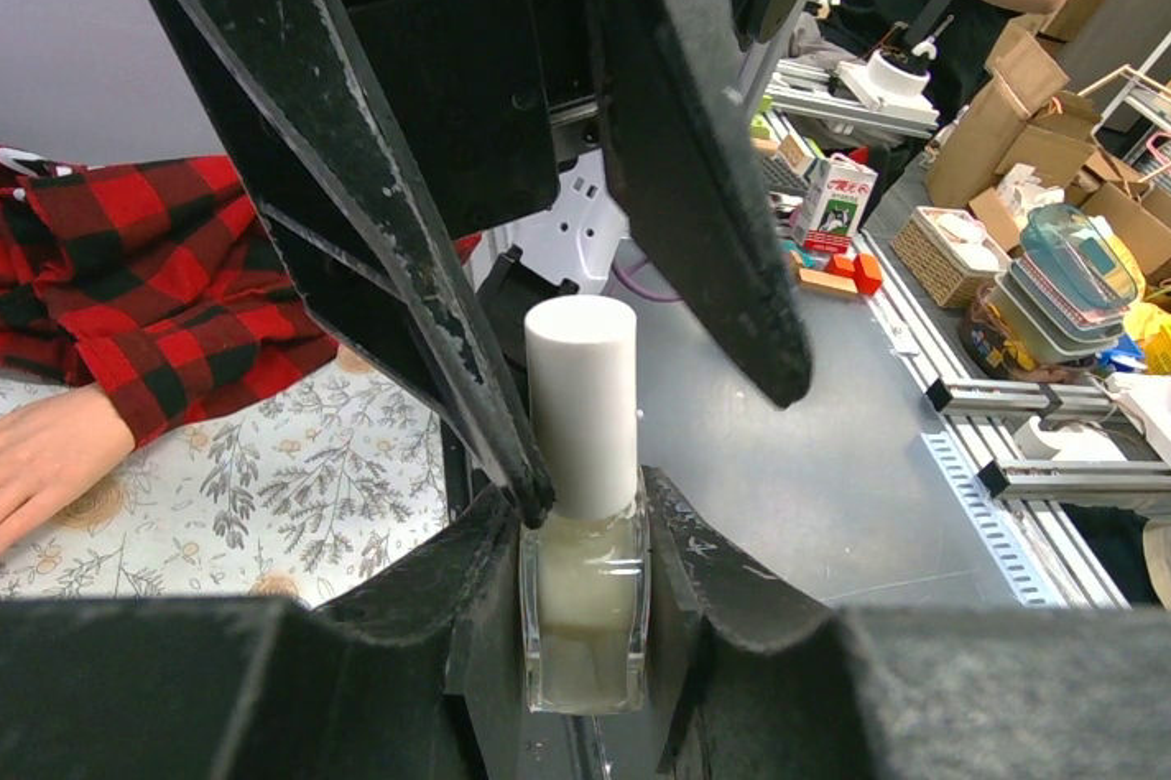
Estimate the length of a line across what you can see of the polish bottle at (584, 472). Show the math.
Actual span ~ 6.7 cm
Edge pixels: (584, 295), (584, 715)
Span in pixels = 715 - 295 = 420 px
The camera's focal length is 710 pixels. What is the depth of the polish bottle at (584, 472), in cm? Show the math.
Depth = focal length * actual span / span in pixels = 710 * 6.7 / 420 = 11.3 cm
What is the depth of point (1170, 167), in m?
3.192
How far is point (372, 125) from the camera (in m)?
0.095
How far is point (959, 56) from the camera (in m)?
1.325
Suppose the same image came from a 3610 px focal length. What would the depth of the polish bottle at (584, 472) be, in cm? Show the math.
Depth = focal length * actual span / span in pixels = 3610 * 6.7 / 420 = 57.6 cm
